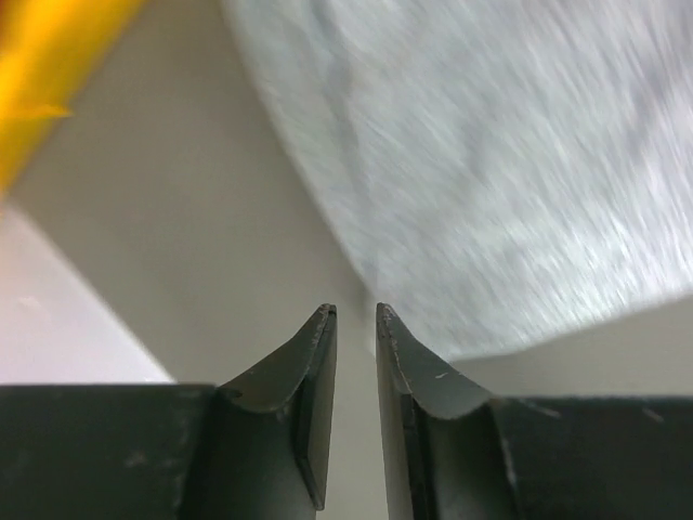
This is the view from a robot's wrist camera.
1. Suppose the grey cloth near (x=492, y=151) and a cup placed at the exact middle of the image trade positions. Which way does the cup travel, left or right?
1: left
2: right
2
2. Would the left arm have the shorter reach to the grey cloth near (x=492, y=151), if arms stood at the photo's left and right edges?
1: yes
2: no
2
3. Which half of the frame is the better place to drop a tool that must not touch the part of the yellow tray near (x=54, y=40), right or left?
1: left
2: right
2
